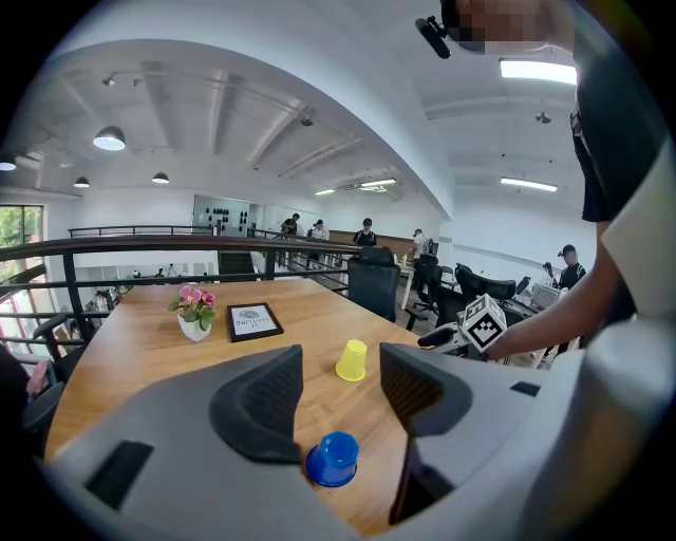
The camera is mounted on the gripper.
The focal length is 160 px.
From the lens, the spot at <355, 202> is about 5.4 metres away.
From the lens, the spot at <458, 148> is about 2.4 metres away.
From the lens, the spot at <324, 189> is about 5.5 metres away.
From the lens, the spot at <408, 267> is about 2.5 metres away.
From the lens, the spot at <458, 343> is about 0.3 metres away.
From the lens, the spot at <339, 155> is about 3.8 metres away.
